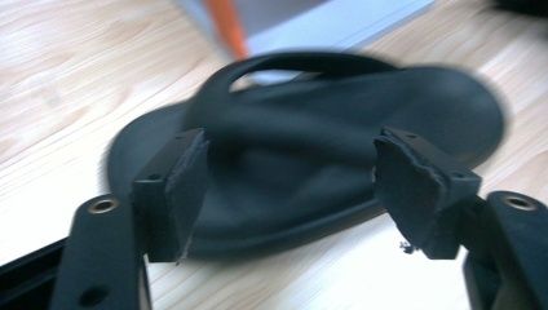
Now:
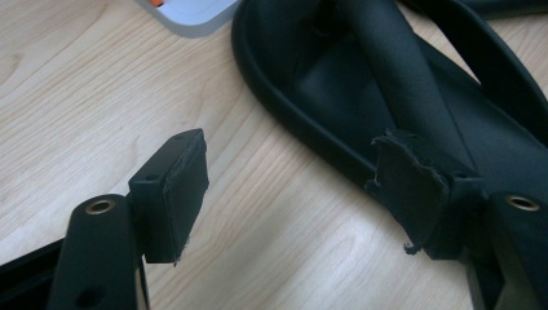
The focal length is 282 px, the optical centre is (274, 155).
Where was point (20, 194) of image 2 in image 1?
hidden
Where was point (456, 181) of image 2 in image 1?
on the gripper
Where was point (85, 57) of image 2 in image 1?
[177, 99]
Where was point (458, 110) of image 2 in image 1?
hidden
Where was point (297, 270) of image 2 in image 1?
out of view
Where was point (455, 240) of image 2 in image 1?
on the gripper
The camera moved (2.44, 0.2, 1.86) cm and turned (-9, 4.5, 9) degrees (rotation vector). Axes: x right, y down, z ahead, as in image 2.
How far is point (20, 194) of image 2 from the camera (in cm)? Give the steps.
Same point in image 1: hidden, so can't triangulate
Estimated depth ≈ 15.1 cm
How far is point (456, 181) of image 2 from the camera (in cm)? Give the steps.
Same point in image 1: it moves with the camera, so can't triangulate
Estimated depth ≈ 7.0 cm
